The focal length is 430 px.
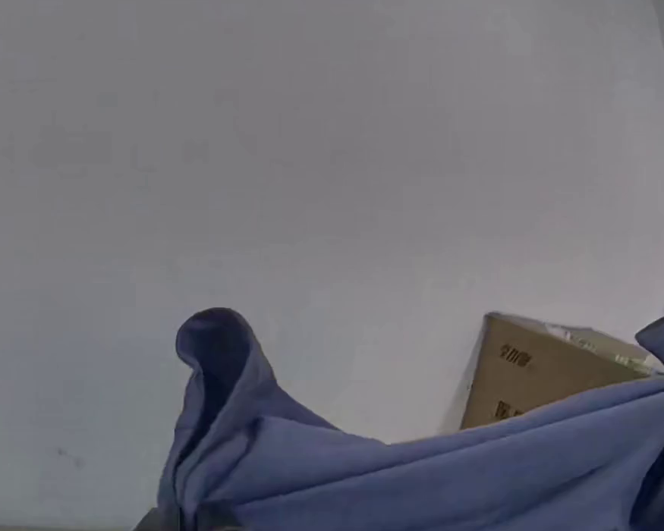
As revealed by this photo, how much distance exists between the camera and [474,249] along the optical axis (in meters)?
1.000

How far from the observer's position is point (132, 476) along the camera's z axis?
67.1 centimetres

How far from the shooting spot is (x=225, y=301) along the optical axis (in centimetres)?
72.8

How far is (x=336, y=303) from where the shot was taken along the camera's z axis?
83.5 cm

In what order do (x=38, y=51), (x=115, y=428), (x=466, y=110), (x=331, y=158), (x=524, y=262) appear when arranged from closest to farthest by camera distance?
1. (x=38, y=51)
2. (x=115, y=428)
3. (x=331, y=158)
4. (x=466, y=110)
5. (x=524, y=262)

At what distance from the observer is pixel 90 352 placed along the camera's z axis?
621 millimetres

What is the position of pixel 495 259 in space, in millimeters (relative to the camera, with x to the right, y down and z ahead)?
(404, -25, 1038)

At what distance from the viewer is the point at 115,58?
0.601 m

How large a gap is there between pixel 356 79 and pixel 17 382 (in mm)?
837

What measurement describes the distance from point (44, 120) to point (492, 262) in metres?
0.982

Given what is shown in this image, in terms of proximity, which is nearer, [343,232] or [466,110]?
[343,232]

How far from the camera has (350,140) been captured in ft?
2.679

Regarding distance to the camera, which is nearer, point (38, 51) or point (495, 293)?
point (38, 51)

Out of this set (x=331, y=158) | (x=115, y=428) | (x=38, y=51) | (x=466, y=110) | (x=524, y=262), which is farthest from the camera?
(x=524, y=262)

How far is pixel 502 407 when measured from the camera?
0.974 meters

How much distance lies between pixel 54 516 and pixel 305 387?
0.567 m

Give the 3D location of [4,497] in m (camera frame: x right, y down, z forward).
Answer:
(-0.584, 0.430, 0.549)

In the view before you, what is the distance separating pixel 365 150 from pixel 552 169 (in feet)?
2.019

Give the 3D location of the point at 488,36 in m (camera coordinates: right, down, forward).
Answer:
(0.424, -0.565, 0.977)

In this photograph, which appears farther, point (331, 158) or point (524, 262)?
point (524, 262)

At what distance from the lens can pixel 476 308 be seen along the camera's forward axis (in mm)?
1025

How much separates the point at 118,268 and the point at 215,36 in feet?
1.441

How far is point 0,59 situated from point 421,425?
1141 millimetres
